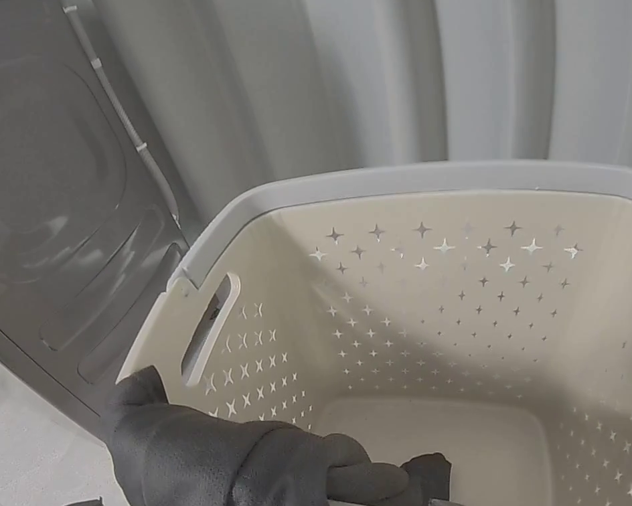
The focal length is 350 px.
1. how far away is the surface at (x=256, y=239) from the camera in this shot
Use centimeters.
About 33 cm from the camera.
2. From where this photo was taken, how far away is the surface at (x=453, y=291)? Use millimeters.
I'd estimate 349 mm.
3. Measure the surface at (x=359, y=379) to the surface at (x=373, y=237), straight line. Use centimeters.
They're about 25 cm apart.
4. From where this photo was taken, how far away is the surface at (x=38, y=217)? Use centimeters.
Maybe 36 cm.
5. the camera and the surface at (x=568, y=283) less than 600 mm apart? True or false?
true
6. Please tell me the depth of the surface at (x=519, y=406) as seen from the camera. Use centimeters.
Depth: 43 cm.
